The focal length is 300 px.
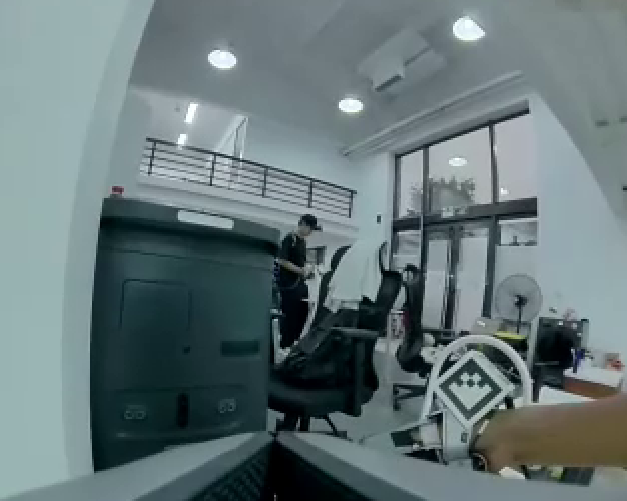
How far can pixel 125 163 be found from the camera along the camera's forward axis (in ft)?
5.018

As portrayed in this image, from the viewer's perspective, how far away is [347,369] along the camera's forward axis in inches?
46.11

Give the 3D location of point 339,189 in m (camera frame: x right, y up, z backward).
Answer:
(0.639, 1.494, -7.371)

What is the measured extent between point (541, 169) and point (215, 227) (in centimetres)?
531.4

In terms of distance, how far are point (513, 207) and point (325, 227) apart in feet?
13.095

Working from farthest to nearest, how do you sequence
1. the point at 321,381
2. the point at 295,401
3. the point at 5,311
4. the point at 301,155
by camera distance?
the point at 301,155 → the point at 321,381 → the point at 295,401 → the point at 5,311

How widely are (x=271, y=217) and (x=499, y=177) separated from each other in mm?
4546

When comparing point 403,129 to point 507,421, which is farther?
point 403,129

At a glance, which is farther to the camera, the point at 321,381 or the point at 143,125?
the point at 143,125

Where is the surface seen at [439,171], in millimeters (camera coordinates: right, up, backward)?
(2598, 1653, -6058)

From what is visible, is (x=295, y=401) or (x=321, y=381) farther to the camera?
(x=321, y=381)

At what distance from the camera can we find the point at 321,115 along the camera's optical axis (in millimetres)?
6671

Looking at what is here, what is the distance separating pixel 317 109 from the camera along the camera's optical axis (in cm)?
648.0

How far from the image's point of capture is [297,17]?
171.00 inches

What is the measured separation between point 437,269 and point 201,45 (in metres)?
6.099

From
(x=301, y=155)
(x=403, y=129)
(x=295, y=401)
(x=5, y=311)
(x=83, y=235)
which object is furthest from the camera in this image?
(x=301, y=155)

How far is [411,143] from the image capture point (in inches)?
249.55

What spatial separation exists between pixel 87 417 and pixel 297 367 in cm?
92.2

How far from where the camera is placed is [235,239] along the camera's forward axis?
0.720 m

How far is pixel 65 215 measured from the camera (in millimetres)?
292

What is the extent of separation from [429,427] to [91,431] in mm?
683

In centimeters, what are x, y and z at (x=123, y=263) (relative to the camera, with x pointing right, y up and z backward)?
(-41.0, -2.0, -57.5)

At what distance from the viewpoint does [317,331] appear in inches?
56.41
